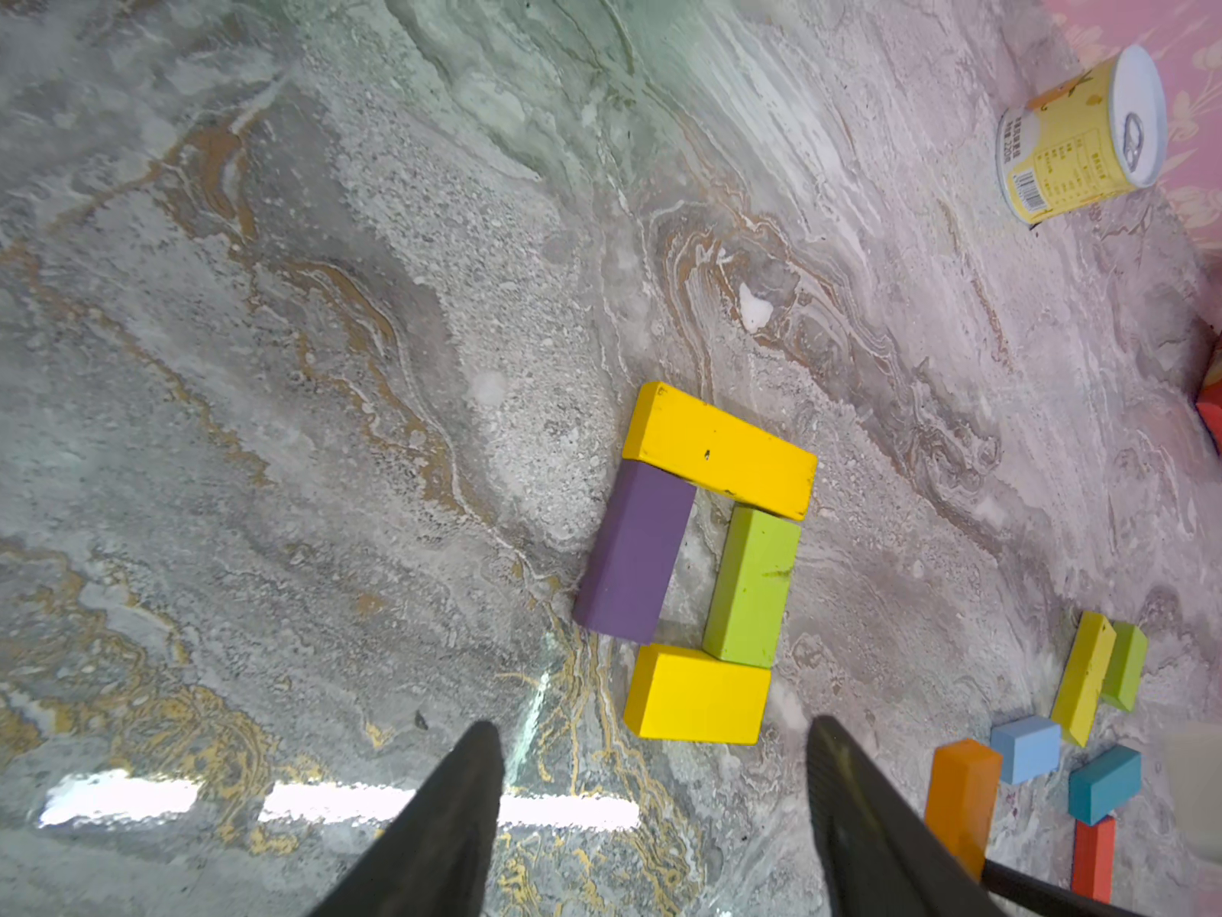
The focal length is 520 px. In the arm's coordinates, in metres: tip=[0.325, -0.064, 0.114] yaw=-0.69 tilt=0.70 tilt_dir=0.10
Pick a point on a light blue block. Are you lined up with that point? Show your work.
Light blue block: pixel (1025, 740)
Spot straight below the gripper: (510, 604)
Offset right in the picture ~ 0.326 m
Offset up in the picture ~ -0.124 m
Picture right, in the arm's axes = (cos(yaw), sin(yaw)) = (cos(-0.69), sin(-0.69)) = (0.771, -0.637)
Picture up, in the arm's axes = (-sin(yaw), cos(yaw)) = (0.637, 0.771)
Move = offset right * picture right + offset up * picture up = 0.326 * (0.771, -0.637) + (-0.124) * (0.637, 0.771) = (0.172, -0.303) m
Goal = tip + move = (0.325, -0.064) + (0.172, -0.303) = (0.497, -0.367) m
Distance to move = sqrt(0.172**2 + (-0.303)**2) = 0.348 m
Lined up (within 0.02 m)? 0.348 >= 0.02, so no
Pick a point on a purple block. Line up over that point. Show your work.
Purple block: pixel (638, 542)
Spot straight below the gripper: (510, 604)
Offset right in the picture ~ 0.044 m
Offset up in the picture ~ 0.019 m
Picture right, in the arm's axes = (cos(yaw), sin(yaw)) = (cos(-0.69), sin(-0.69)) = (0.771, -0.637)
Picture up, in the arm's axes = (-sin(yaw), cos(yaw)) = (0.637, 0.771)
Move = offset right * picture right + offset up * picture up = 0.044 * (0.771, -0.637) + 0.019 * (0.637, 0.771) = (0.046, -0.013) m
Goal = tip + move = (0.325, -0.064) + (0.046, -0.013) = (0.371, -0.077) m
Distance to move = sqrt(0.046**2 + (-0.013)**2) = 0.048 m
Lined up already (within 0.02 m)? 0.048 >= 0.02, so no
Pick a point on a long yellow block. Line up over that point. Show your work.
Long yellow block: pixel (684, 437)
Spot straight below the gripper: (510, 604)
Offset right in the picture ~ 0.064 m
Offset up in the picture ~ 0.056 m
Picture right, in the arm's axes = (cos(yaw), sin(yaw)) = (cos(-0.69), sin(-0.69)) = (0.771, -0.637)
Picture up, in the arm's axes = (-sin(yaw), cos(yaw)) = (0.637, 0.771)
Move = offset right * picture right + offset up * picture up = 0.064 * (0.771, -0.637) + 0.056 * (0.637, 0.771) = (0.085, 0.002) m
Goal = tip + move = (0.325, -0.064) + (0.085, 0.002) = (0.410, -0.062) m
Distance to move = sqrt(0.085**2 + 0.002**2) = 0.085 m
Lined up already (within 0.02 m)? 0.085 >= 0.02, so no
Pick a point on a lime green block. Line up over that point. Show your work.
Lime green block: pixel (750, 594)
Spot straight below the gripper: (510, 604)
Offset right in the picture ~ 0.098 m
Offset up in the picture ~ -0.005 m
Picture right, in the arm's axes = (cos(yaw), sin(yaw)) = (cos(-0.69), sin(-0.69)) = (0.771, -0.637)
Picture up, in the arm's axes = (-sin(yaw), cos(yaw)) = (0.637, 0.771)
Move = offset right * picture right + offset up * picture up = 0.098 * (0.771, -0.637) + (-0.005) * (0.637, 0.771) = (0.072, -0.066) m
Goal = tip + move = (0.325, -0.064) + (0.072, -0.066) = (0.397, -0.130) m
Distance to move = sqrt(0.072**2 + (-0.066)**2) = 0.098 m
Lined up already (within 0.02 m)? 0.098 >= 0.02, so no
